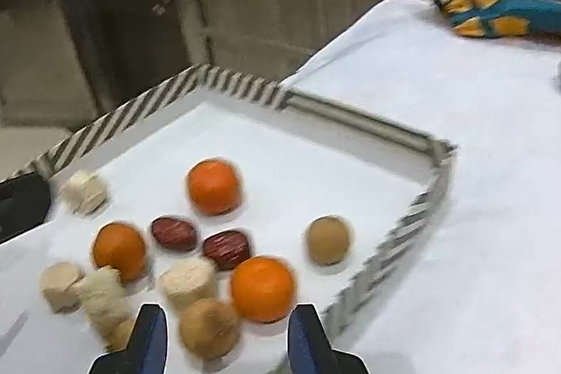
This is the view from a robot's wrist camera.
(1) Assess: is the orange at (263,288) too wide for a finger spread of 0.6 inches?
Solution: yes
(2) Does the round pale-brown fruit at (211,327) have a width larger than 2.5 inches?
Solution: no
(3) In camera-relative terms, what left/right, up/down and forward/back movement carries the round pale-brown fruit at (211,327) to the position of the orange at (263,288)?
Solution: right by 0.9 inches; up by 0.6 inches; forward by 0.2 inches
